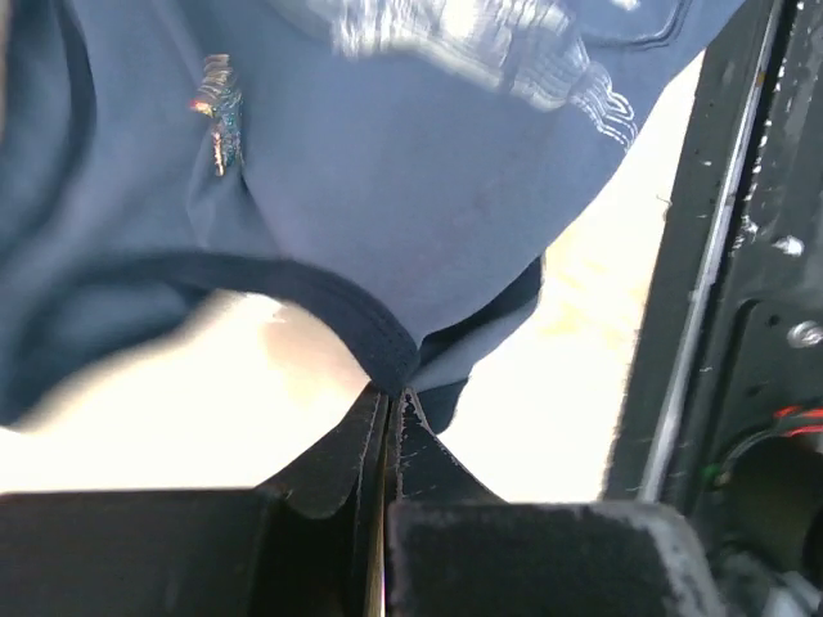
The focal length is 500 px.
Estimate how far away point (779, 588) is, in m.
0.301
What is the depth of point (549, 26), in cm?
22.4
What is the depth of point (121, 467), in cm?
25.7
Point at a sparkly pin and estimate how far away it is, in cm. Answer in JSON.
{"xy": [219, 112], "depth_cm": 22.2}
